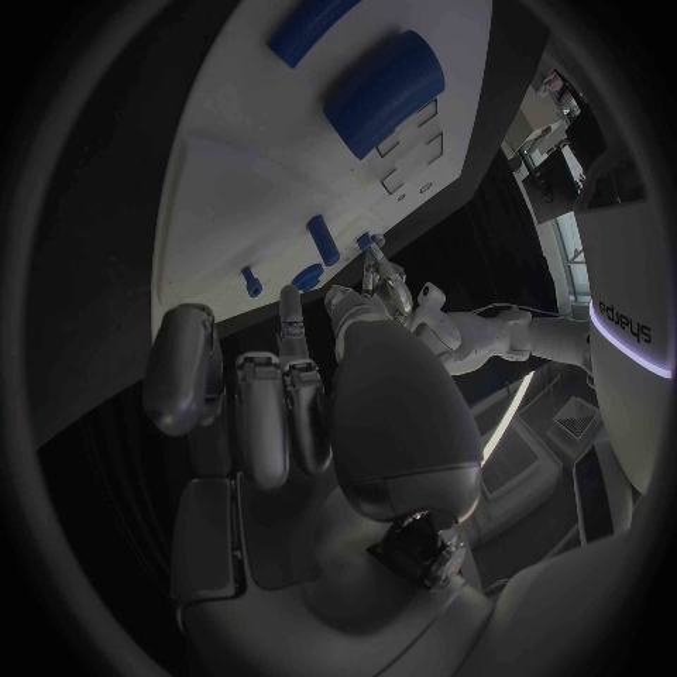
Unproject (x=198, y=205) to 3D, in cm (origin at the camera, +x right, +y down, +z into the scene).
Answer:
(-6.8, -5.4, 7.2)

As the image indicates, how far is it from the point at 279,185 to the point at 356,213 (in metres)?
0.142

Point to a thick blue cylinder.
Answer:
[381,92]

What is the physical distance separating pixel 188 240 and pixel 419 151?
0.183 meters

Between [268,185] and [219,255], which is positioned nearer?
[268,185]

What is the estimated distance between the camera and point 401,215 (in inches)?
12.09

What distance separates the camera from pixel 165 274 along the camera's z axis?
0.293 ft

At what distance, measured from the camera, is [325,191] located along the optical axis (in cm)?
13.8

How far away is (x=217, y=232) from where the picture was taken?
9.8cm

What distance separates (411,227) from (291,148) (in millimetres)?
455

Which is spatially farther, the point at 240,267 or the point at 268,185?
the point at 240,267

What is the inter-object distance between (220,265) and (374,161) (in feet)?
0.477

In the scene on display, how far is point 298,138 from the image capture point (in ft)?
0.287

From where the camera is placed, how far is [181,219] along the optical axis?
0.232ft

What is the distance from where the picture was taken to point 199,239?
9.1 centimetres

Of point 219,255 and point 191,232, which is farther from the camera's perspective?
point 219,255

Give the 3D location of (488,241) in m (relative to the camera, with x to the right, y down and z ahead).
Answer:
(1.099, -0.541, 1.005)

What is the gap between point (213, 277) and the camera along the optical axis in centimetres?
13.2

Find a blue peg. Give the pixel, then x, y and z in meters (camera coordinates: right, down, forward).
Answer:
[322, 236], at (-0.009, -0.070, 0.154)
